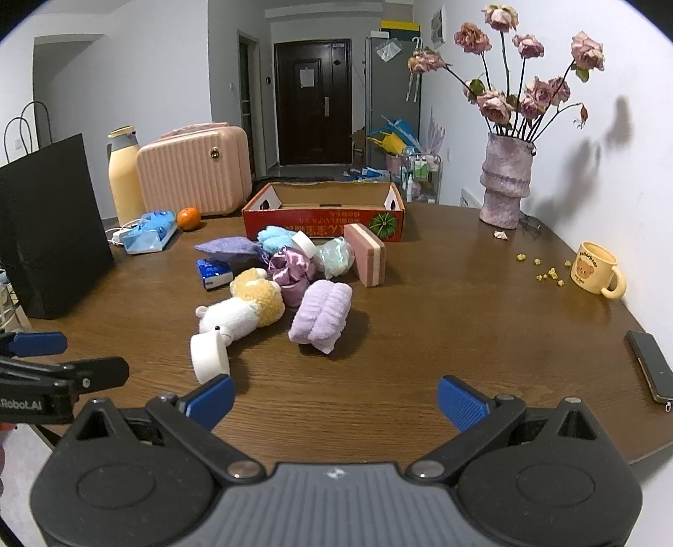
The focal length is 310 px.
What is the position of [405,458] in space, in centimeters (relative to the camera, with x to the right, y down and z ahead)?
(6.4, 14.7, 26.8)

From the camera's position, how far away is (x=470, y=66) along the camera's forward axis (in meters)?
1.23

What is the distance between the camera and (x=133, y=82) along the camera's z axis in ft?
6.83

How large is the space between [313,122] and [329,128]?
0.929ft

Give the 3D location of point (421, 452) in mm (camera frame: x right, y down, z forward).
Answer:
(81, 143, 271)

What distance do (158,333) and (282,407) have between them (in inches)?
9.39

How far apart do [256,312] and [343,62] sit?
498.1 centimetres

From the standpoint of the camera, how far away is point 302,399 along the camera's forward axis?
0.33 meters

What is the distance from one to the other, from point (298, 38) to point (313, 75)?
70.8 centimetres

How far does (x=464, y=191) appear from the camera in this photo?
1569 mm

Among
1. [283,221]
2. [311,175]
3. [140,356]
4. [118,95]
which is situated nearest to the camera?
[140,356]

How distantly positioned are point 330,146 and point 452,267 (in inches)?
186.94

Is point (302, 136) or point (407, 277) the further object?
point (302, 136)

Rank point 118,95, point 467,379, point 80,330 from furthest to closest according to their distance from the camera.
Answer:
1. point 118,95
2. point 80,330
3. point 467,379

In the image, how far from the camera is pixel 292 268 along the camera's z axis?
44.1 centimetres

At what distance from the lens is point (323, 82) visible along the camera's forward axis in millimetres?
3956

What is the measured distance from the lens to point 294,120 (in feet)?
14.23

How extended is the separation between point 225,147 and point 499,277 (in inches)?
26.94

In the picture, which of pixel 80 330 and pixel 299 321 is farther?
pixel 80 330

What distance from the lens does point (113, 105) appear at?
2.20m

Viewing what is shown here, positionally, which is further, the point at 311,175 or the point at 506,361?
the point at 311,175

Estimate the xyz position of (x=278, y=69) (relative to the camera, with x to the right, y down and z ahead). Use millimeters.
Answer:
(-922, -3655, 3811)

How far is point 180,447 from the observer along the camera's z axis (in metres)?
0.06
